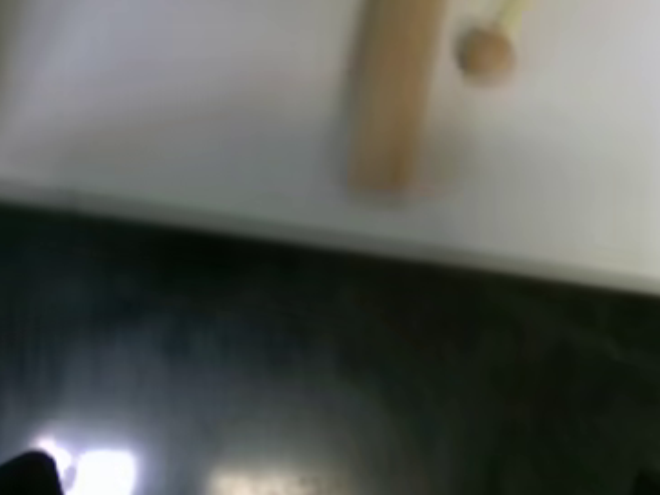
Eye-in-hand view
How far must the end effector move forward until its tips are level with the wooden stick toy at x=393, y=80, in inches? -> 2.6 inches.
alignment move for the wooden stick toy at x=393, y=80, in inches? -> 0.4 inches right, 2.0 inches up.
